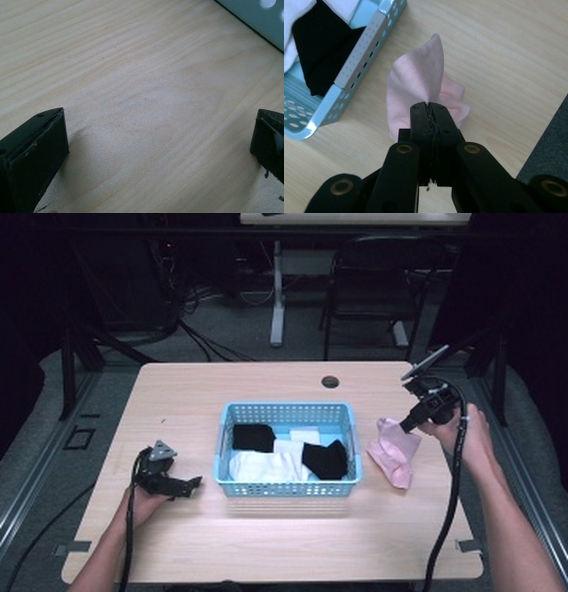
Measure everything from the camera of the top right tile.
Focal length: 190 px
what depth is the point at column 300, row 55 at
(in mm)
Approx. 228 millimeters
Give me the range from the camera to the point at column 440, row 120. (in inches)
Approx. 3.6 inches
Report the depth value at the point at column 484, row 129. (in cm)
Approx. 25.8 centimeters
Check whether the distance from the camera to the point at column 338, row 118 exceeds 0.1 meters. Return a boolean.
True
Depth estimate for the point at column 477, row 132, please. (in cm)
Approx. 25.8 centimeters
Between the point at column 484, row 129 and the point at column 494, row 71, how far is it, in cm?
Approx. 7.7 centimeters
